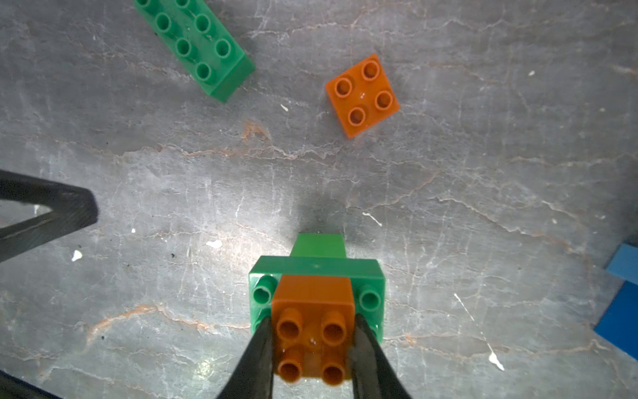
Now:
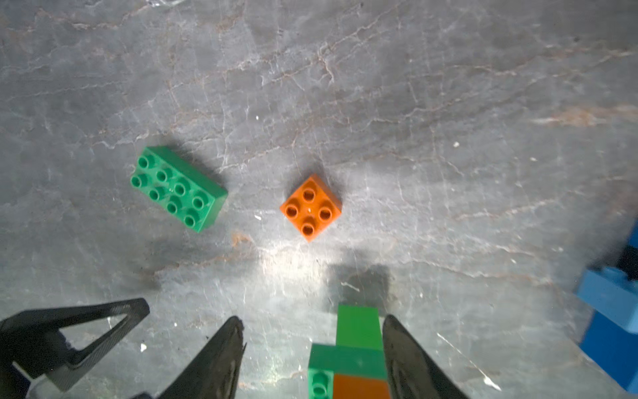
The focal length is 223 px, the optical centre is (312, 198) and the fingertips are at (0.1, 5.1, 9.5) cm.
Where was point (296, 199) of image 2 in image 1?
[352, 75]
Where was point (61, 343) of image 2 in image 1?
out of view
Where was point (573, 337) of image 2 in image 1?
[590, 319]
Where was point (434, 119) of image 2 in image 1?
[516, 38]
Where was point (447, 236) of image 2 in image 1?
[495, 178]
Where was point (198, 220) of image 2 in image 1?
[215, 72]
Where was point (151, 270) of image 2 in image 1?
[121, 148]
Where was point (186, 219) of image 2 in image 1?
[200, 68]
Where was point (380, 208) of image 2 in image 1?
[432, 129]
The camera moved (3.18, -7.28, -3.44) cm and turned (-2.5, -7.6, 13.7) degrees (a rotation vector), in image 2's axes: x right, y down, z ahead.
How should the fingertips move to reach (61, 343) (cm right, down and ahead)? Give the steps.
Same point in image 1: out of view, so can't triangulate
Depth ≈ 17.5 cm
Right of the camera ≈ -19.7 cm
Down from the camera ≈ 10.7 cm
From the fingertips = (right, down, depth) - fingertips = (-19.7, 10.7, 17.5) - (0.1, 5.1, 9.5) = (-19.8, 5.6, 8.0) cm
Between the fingers? no
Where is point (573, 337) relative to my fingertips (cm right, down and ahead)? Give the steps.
Same point in image 1: (590, 319)
Lens distortion: small
With the camera's turn undone = (590, 319) rotated by (2.5, 7.6, -13.7) degrees = (701, 245)
Parallax in x = 701 - 573 = 128 px
Pixels from centre = 701 - 312 = 389 px
Depth = (focal length · move right - pixels from centre · move ahead) / parallax = (223 · 3.18 - 389 · (-3.44)) / 128 = (709.14 - (-1338.16)) / 128 = 2047.3 / 128 = 16.0 cm
Right of the camera ≈ 18.8 cm
Down from the camera ≈ 9.3 cm
From the fingertips = (right, down, depth) - fingertips = (18.8, 9.3, 16.0) - (0.1, 5.1, 9.5) = (18.7, 4.2, 6.5) cm
Between the fingers? no
